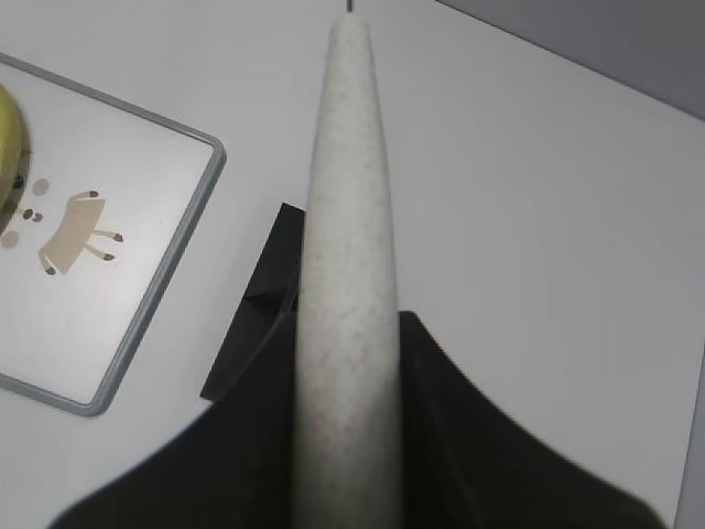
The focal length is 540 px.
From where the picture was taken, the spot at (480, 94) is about 20 inches away.
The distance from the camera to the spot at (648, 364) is 18 inches.
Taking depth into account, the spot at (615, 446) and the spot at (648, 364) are 3 inches apart.
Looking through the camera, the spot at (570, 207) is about 19 inches away.
